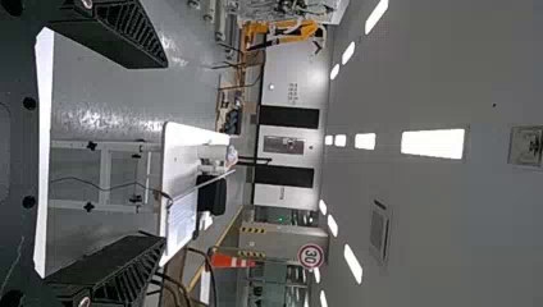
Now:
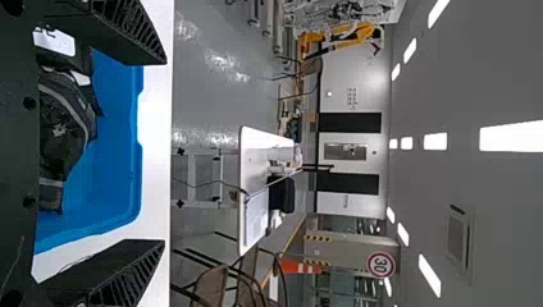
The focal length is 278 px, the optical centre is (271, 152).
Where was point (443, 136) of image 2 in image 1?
[372, 136]
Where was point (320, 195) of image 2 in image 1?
[258, 187]
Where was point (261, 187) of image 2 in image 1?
[189, 188]
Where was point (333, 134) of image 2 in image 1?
[273, 128]
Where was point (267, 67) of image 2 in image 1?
[207, 54]
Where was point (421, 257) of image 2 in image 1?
[347, 247]
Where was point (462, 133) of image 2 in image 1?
[388, 136]
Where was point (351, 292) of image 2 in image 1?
[283, 280]
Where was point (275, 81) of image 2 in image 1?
[216, 70]
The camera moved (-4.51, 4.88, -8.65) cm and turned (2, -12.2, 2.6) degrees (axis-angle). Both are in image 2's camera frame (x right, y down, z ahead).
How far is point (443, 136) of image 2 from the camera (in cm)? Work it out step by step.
Match in image 1: (372, 136)
Lens distortion: small
Without the rotation = (372, 136) rotated by (-2, 12.2, -2.6) degrees = (445, 138)
Disparity in x = 445 − 443 = 2 px, too small to triangulate
Estimated depth ≈ 456.4 cm
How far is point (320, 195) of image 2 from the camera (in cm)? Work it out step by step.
Match in image 1: (258, 187)
Lens distortion: small
Without the rotation = (258, 187) rotated by (-2, 12.2, -2.6) degrees = (320, 197)
Disparity in y = 197 − 195 = 2 px, too small to triangulate
Estimated depth ≈ 883.9 cm
